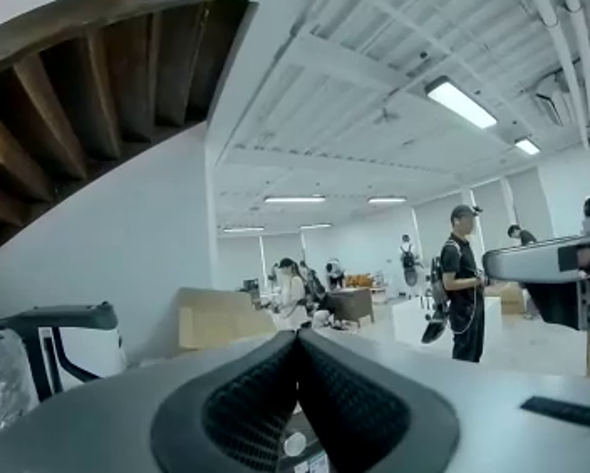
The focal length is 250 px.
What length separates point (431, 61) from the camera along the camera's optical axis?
1.603m

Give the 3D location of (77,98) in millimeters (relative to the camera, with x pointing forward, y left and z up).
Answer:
(833, 1002, 615)

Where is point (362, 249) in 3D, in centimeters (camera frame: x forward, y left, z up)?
(573.2, -156.0, -30.1)

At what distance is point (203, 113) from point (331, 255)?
15.402ft

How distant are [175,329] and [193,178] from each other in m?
1.188

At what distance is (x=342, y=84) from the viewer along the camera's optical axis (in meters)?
1.878

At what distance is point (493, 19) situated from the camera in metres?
1.100

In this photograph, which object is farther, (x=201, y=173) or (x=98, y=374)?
(x=201, y=173)

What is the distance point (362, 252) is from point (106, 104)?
545.5 cm

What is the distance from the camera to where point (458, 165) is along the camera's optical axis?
4421 mm

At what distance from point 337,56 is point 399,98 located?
0.682 m

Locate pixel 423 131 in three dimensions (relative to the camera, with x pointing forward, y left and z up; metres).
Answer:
(2.876, -1.658, 1.315)

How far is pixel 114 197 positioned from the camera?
1.568 meters

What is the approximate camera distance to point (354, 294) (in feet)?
16.461

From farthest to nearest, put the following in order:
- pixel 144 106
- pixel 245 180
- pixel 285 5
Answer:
pixel 245 180, pixel 144 106, pixel 285 5

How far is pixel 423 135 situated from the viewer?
2.982 m

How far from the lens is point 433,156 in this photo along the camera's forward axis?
12.622 feet

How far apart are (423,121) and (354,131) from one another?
0.841 meters

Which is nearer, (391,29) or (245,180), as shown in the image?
(391,29)

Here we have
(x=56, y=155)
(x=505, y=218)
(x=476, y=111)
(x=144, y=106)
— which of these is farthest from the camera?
(x=505, y=218)

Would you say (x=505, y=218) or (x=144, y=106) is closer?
(x=144, y=106)

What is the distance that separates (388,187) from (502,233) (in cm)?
285.1

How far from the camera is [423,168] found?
175.36 inches
